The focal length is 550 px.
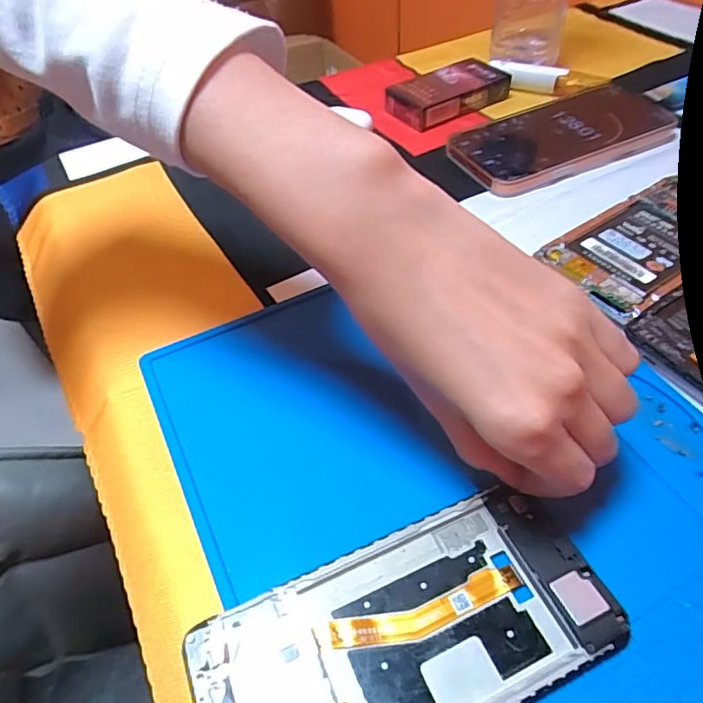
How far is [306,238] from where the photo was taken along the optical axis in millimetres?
179

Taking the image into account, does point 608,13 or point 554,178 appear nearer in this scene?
point 554,178

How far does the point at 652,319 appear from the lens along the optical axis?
0.927ft

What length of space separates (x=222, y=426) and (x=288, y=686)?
0.123m

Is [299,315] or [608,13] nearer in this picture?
[299,315]

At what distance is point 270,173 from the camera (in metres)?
0.176

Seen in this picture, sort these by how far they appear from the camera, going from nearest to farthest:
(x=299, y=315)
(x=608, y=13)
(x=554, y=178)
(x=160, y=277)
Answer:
1. (x=299, y=315)
2. (x=160, y=277)
3. (x=554, y=178)
4. (x=608, y=13)

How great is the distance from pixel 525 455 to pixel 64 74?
0.205 meters

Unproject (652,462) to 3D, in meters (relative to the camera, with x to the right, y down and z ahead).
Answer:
(0.136, 0.050, 0.246)

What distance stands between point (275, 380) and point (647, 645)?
0.195 metres

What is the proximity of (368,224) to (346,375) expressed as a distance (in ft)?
0.402

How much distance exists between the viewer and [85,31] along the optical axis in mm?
180

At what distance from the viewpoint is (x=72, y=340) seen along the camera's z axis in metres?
0.320

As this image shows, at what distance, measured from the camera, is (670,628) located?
7.92 inches

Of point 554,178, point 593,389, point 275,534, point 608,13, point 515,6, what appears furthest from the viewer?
point 608,13

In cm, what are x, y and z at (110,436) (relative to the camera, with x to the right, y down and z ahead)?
(-12.3, 4.3, 27.9)

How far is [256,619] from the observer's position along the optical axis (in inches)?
8.01

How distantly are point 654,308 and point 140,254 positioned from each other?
311mm

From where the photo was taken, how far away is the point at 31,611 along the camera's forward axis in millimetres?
455

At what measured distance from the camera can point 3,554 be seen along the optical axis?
1.415 ft

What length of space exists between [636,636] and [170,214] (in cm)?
36.2

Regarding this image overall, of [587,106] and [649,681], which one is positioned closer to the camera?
[649,681]

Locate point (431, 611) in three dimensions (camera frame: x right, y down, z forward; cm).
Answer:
(3.0, 9.7, 20.5)
